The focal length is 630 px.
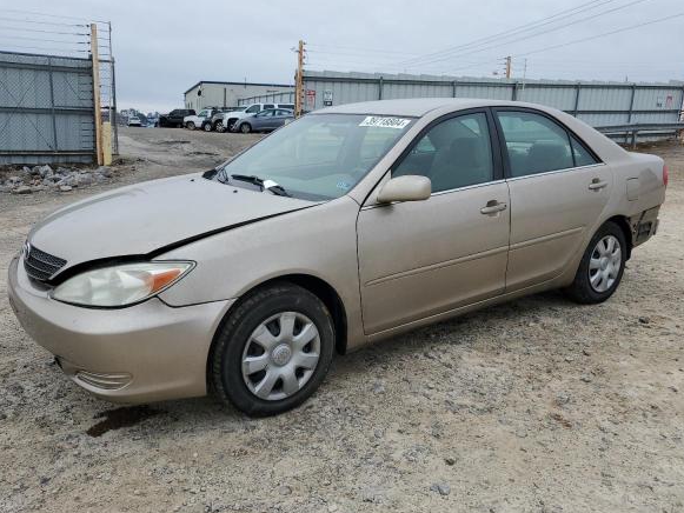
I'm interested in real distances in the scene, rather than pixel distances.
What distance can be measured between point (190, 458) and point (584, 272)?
3.15 meters

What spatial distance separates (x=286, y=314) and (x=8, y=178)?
1150cm

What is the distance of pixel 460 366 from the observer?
3.72m

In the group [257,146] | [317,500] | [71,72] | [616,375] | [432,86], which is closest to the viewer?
[317,500]

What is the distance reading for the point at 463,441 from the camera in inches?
115

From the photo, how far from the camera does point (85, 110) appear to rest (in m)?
13.8

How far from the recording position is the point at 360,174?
3.48 metres

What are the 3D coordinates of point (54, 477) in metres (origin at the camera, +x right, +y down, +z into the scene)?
(-1.21, 0.93, 2.63)

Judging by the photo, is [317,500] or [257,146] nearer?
[317,500]

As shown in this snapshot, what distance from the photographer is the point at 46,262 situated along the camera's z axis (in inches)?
117

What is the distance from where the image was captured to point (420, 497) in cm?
252

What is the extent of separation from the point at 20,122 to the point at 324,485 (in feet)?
43.0

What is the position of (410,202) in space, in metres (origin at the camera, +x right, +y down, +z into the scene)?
(0.38, -0.30, 3.48)

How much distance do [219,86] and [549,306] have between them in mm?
56217

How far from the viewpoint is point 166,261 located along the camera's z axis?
2.75 meters

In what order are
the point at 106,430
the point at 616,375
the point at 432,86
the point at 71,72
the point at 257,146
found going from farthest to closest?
the point at 432,86
the point at 71,72
the point at 257,146
the point at 616,375
the point at 106,430

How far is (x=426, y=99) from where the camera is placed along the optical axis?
4.37 m

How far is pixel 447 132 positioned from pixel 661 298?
250 cm

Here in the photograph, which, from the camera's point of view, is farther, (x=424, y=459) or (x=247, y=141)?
(x=247, y=141)

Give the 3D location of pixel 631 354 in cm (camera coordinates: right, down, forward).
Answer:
(181, 61, 393)

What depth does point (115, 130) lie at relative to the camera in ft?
50.7

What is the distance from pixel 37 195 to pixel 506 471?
10388 mm

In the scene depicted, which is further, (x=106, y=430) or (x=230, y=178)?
(x=230, y=178)
